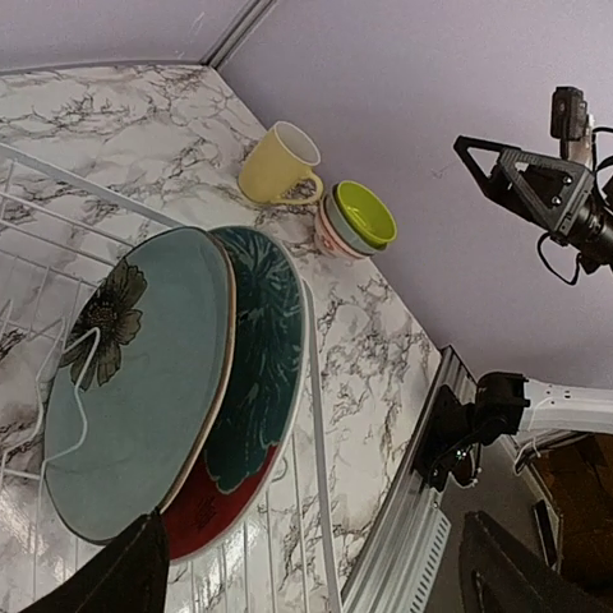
Question: Where should a robot be, right or left of the plate near (162, 312), to push it away from the side edge of the picture it's nearest?
1: left
2: right
Answer: 1: left

Question: In a top-bottom mirrored copy of this photo, which side shows the rack near (0, 268), right or left?
1: right
2: left
Answer: 2: left

